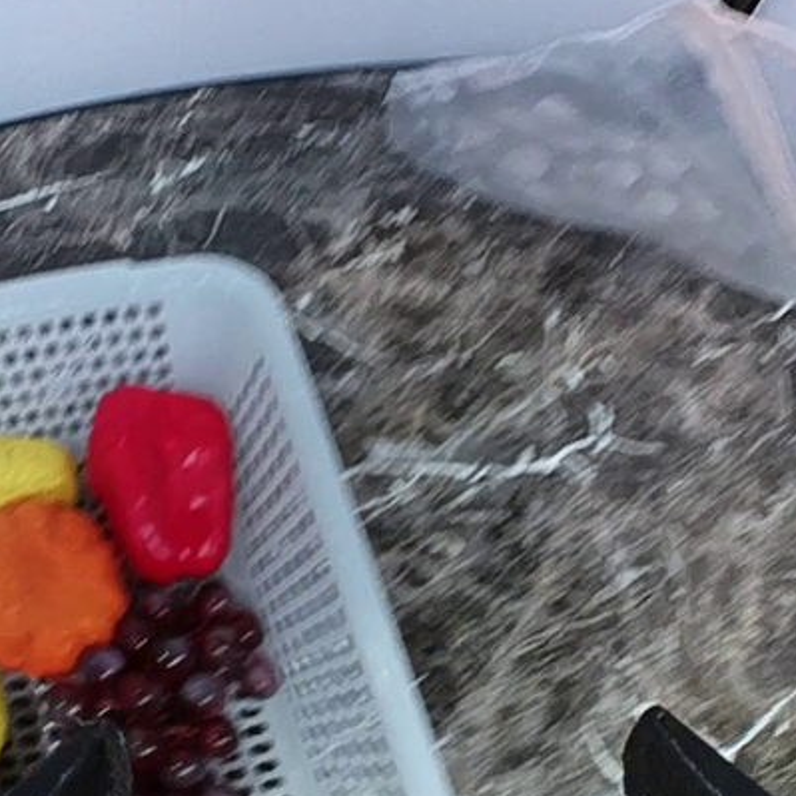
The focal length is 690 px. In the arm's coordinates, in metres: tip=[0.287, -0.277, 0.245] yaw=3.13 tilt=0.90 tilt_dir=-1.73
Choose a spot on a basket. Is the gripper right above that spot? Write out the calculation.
Basket: at (338, 769)
Going straight down, the gripper lands at: (289, 726)
Gap right in the image: about 0.019 m
Gap up in the image: about -0.018 m
Image right, in the arm's axes = (cos(yaw), sin(yaw)) = (cos(3.13), sin(3.13)) = (-1.000, 0.012)
Image up, in the arm's axes = (-sin(yaw), cos(yaw)) = (-0.012, -1.000)
Move = gap right * image right + gap up * image up = 0.019 * (-1.000, 0.012) + (-0.018) * (-0.012, -1.000) = (-0.019, 0.018) m
Target = tip + move = (0.287, -0.277) + (-0.019, 0.018) = (0.268, -0.259) m
Length of the move = sqrt((-0.019)^2 + 0.018^2) = 0.026 m
Lined up (within 0.02 m)? 0.026 >= 0.02, so no
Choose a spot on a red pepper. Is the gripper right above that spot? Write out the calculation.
Red pepper: at (162, 445)
Going straight down, the gripper lands at: (289, 726)
Gap right in the image: about -0.062 m
Gap up in the image: about 0.119 m
Image right, in the arm's axes = (cos(yaw), sin(yaw)) = (cos(3.13), sin(3.13)) = (-1.000, 0.012)
Image up, in the arm's axes = (-sin(yaw), cos(yaw)) = (-0.012, -1.000)
Move = gap right * image right + gap up * image up = -0.062 * (-1.000, 0.012) + 0.119 * (-0.012, -1.000) = (0.061, -0.120) m
Target = tip + move = (0.287, -0.277) + (0.061, -0.120) = (0.348, -0.397) m
Length of the move = sqrt(0.061^2 + (-0.120)^2) = 0.135 m
Lined up (within 0.02 m)? 0.135 >= 0.02, so no
